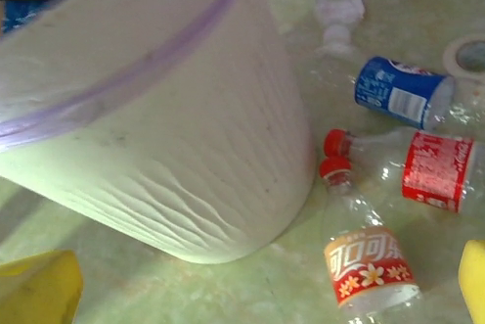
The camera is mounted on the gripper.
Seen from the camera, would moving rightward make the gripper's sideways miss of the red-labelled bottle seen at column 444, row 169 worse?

no

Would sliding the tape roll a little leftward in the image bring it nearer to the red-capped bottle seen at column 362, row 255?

yes

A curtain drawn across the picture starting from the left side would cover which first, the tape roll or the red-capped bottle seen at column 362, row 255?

the red-capped bottle

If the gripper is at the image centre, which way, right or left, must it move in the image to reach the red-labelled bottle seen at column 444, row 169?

right

